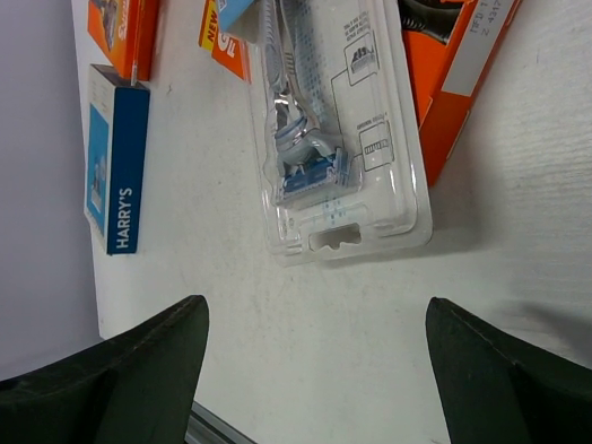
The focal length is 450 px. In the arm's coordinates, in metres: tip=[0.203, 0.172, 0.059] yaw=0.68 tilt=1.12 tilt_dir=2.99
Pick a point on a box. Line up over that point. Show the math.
Box: pixel (118, 103)
Where the gripper would land: (428, 276)
Gap right in the picture ≈ -0.357 m
Gap up in the picture ≈ 0.115 m
Picture right, in the arm's axes = (cos(yaw), sin(yaw)) = (cos(0.68), sin(0.68)) = (0.778, 0.629)
Picture up, in the arm's axes = (-sin(yaw), cos(yaw)) = (-0.629, 0.778)
Move = gap right × picture right + gap up × picture up = -0.357 × (0.778, 0.629) + 0.115 × (-0.629, 0.778) = (-0.350, -0.135) m
New position = tip + move = (0.203, 0.172) + (-0.350, -0.135) = (-0.147, 0.037) m
Distance to move = √((-0.350)² + (-0.135)²) = 0.375 m
Lined up to begin with (within 0.02 m)? 0.375 ≥ 0.02, so no
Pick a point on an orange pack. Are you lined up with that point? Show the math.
Orange pack: pixel (456, 17)
Where the gripper would land: (428, 276)
Gap right in the picture ≈ 0.027 m
Gap up in the picture ≈ 0.090 m
Picture right, in the arm's axes = (cos(yaw), sin(yaw)) = (cos(0.68), sin(0.68)) = (0.778, 0.629)
Picture up, in the arm's axes = (-sin(yaw), cos(yaw)) = (-0.629, 0.778)
Move = gap right × picture right + gap up × picture up = 0.027 × (0.778, 0.629) + 0.090 × (-0.629, 0.778) = (-0.036, 0.087) m
New position = tip + move = (0.203, 0.172) + (-0.036, 0.087) = (0.167, 0.259) m
Distance to move = √((-0.036)² + 0.087²) = 0.094 m
Lined up (within 0.02 m)? 0.094 ≥ 0.02, so no
